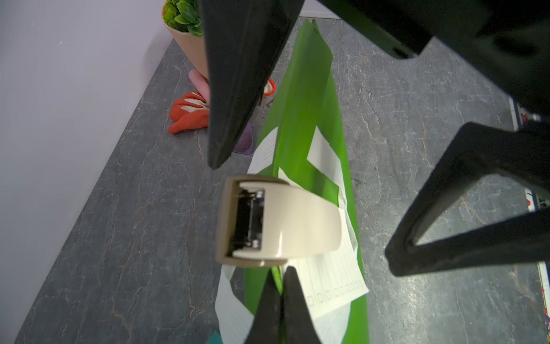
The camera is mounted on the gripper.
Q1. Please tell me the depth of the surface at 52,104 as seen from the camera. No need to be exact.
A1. 11 in

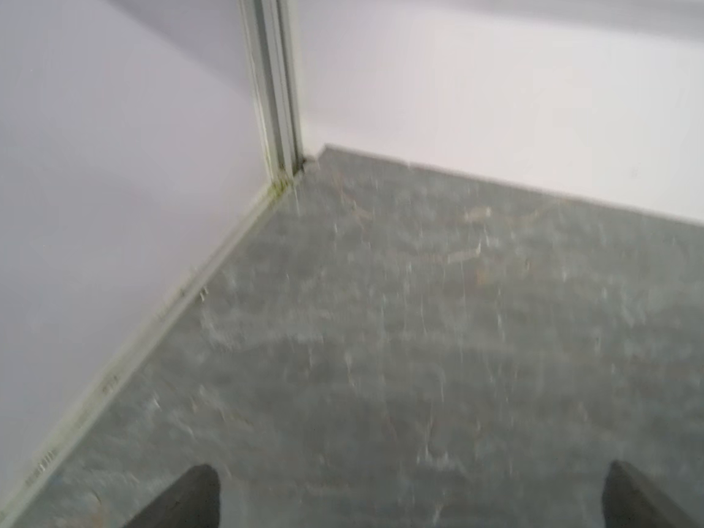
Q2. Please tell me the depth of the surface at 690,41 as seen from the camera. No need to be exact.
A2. 13 in

